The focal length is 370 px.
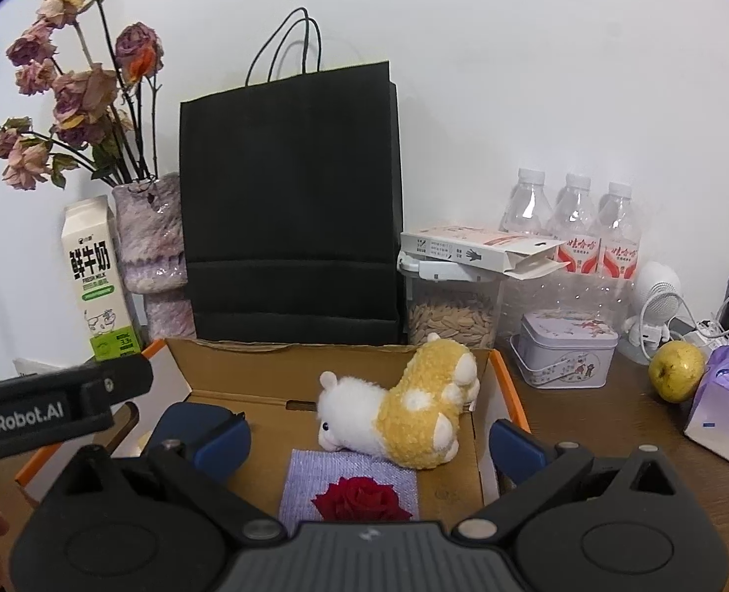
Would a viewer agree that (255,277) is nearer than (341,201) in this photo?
No

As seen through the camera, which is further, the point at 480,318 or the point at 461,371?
the point at 480,318

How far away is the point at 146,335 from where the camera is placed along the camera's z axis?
0.479 m

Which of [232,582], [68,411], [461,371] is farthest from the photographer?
[461,371]

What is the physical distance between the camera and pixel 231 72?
0.426 m

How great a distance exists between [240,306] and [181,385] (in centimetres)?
11.6

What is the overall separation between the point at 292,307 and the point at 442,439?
23.6 centimetres

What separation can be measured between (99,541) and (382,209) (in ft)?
1.100

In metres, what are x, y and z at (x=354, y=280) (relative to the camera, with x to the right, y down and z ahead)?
(-0.010, -0.016, 0.378)

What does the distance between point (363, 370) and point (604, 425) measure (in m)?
0.245

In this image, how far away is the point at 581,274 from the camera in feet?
1.277

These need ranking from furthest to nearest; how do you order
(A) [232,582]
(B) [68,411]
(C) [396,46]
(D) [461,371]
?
1. (C) [396,46]
2. (D) [461,371]
3. (B) [68,411]
4. (A) [232,582]

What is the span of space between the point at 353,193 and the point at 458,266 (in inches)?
4.88

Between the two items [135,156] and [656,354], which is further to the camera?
[135,156]

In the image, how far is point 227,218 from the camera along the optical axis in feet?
1.264

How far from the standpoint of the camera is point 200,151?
0.366 m

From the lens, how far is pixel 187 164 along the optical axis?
0.373 meters

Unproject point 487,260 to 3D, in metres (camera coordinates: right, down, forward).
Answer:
(0.112, -0.034, 0.322)

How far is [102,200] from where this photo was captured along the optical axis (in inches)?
15.75

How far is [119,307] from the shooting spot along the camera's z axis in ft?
1.384

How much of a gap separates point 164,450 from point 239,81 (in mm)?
506

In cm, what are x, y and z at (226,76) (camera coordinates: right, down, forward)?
(-19.4, -31.7, 42.9)

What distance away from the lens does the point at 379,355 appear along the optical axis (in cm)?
31.5
